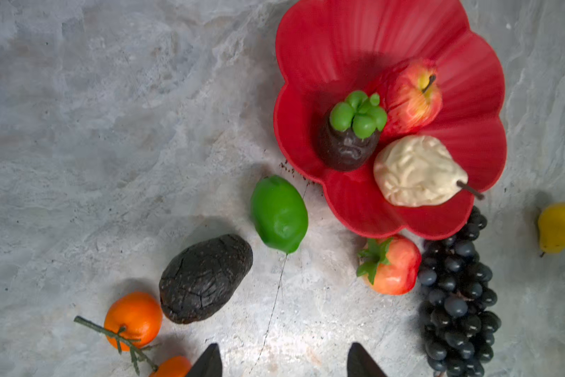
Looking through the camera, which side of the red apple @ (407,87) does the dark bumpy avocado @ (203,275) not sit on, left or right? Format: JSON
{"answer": "right"}
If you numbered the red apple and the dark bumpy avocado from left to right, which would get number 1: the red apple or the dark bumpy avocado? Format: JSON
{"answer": "the dark bumpy avocado"}
